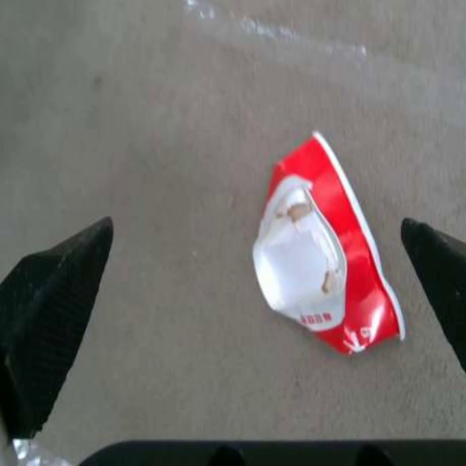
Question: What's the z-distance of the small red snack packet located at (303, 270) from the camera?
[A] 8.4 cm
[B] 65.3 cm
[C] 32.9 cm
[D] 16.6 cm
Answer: C

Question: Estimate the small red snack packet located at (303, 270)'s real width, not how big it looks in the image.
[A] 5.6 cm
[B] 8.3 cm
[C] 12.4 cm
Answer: C

